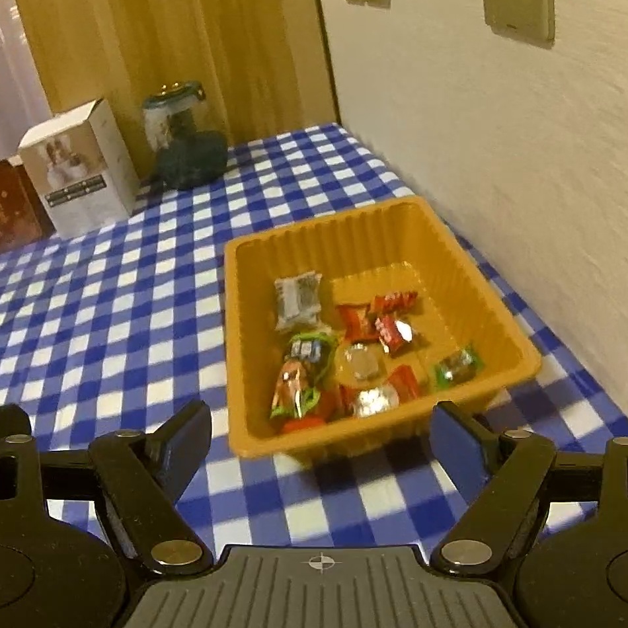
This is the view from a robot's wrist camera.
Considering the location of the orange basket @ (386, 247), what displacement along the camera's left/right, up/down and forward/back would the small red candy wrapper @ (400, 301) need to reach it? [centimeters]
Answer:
left 0.5, then up 5.6, then forward 6.1
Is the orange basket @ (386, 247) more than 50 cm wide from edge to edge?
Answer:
no
